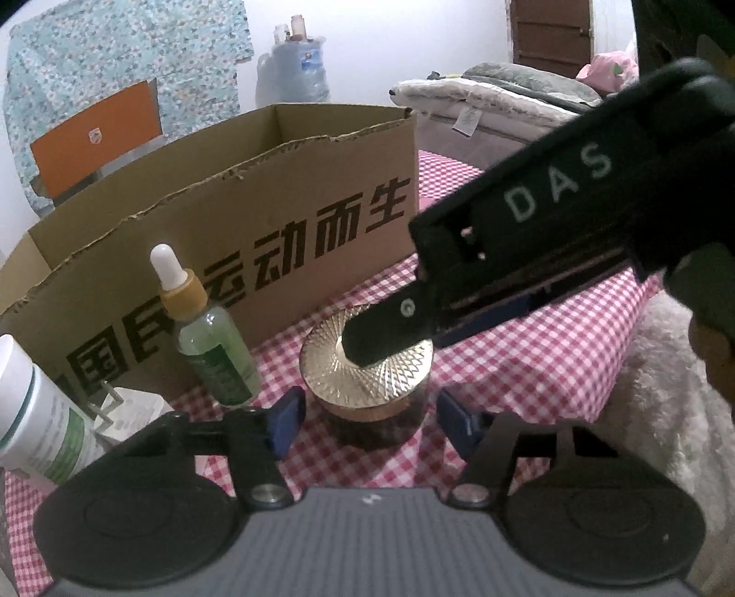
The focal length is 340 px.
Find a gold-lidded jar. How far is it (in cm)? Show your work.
Location: (373, 407)
Opposite edges: (300, 369), (427, 384)
Apparent span = √((427 − 300)² + (384 − 369)²) = 128 px
Actual span ≈ 5.1 cm
Distance from the camera = focal length × actual span / apparent span = 340 × 5.1 / 128 = 13.5 cm
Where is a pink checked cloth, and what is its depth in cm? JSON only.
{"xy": [547, 365], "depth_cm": 17.5}
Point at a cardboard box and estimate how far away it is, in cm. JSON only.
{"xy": [284, 204], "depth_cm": 17.3}
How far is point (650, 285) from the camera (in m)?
0.228
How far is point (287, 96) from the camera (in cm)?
154.1
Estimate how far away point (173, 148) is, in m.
0.286
